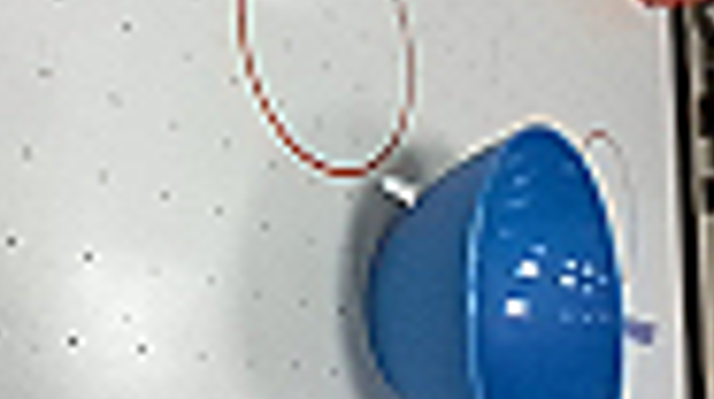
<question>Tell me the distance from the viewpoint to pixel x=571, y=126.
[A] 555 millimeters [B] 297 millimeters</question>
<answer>A</answer>
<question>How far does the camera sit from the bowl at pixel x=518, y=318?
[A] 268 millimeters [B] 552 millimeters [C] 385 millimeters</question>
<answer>C</answer>
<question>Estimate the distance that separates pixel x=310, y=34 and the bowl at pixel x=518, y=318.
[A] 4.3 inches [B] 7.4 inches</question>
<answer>B</answer>
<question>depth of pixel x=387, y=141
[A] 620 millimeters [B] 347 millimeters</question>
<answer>B</answer>
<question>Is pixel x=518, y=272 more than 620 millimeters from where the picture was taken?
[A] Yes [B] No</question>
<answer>B</answer>
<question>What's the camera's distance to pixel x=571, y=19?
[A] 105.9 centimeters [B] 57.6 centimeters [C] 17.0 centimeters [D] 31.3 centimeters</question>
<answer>B</answer>
